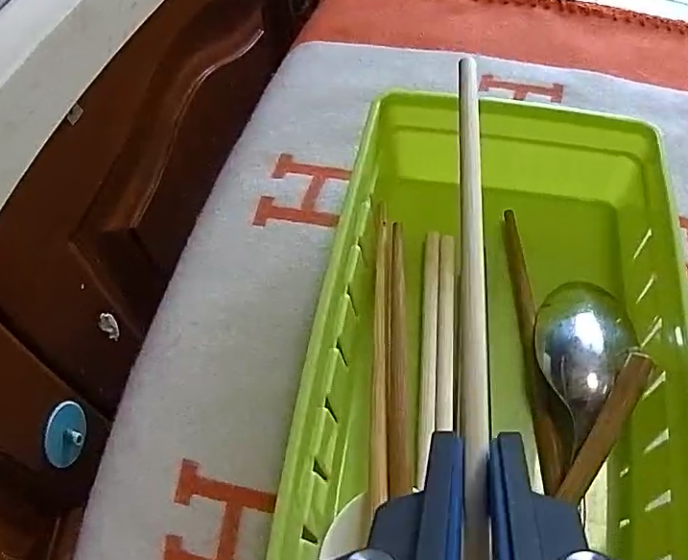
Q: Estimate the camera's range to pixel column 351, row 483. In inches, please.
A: ~7.4 in
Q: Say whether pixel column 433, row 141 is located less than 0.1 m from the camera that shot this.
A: no
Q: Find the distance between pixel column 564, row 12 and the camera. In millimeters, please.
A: ~338 mm
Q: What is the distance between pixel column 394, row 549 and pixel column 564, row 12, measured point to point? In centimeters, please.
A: ~36.0 cm
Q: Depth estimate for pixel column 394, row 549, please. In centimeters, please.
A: ~8.4 cm
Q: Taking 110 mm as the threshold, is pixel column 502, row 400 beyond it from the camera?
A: yes
